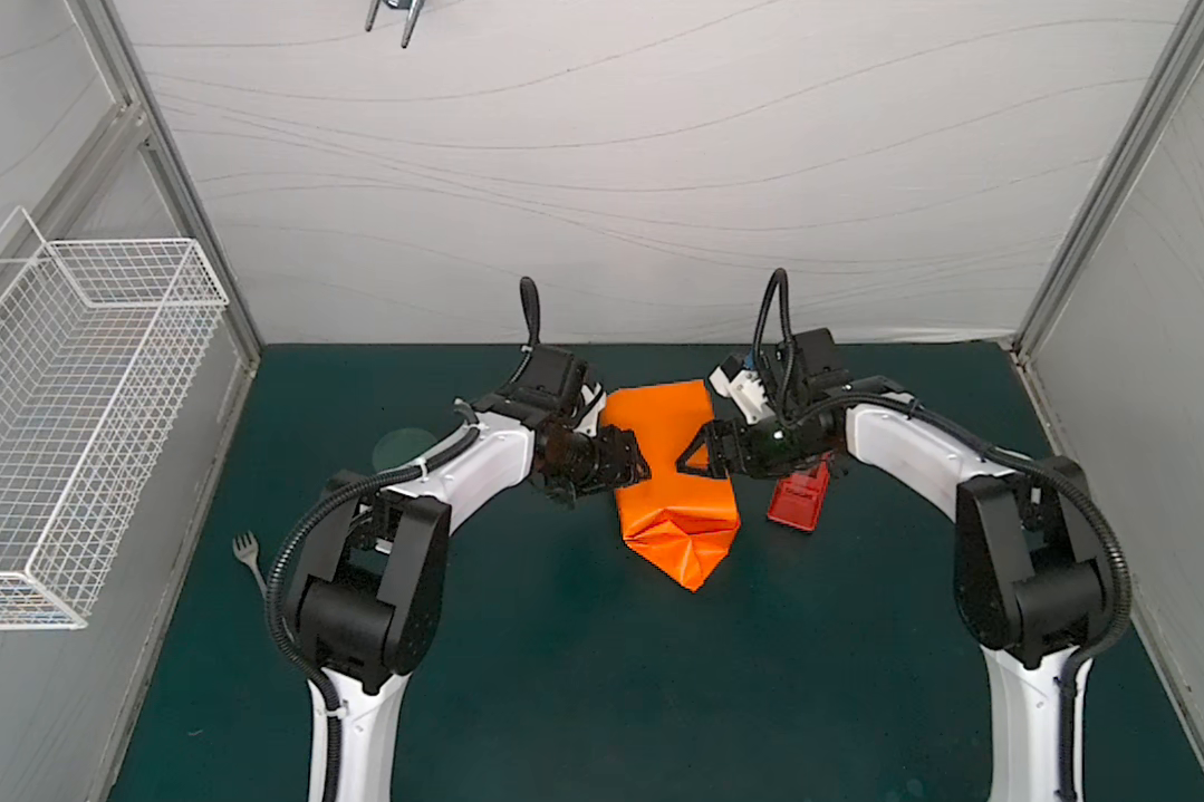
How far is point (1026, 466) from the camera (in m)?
0.61
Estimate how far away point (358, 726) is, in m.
0.59
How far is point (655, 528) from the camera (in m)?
0.96
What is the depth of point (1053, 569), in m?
0.59
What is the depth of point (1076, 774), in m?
0.63
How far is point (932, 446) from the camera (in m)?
0.67
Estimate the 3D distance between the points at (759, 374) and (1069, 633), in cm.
43.9
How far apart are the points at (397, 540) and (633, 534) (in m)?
0.41
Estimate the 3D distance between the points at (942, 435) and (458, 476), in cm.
39.8
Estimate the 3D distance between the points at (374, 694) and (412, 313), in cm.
75.5
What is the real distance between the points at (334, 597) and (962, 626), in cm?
46.9
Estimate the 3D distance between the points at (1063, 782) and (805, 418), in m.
0.36
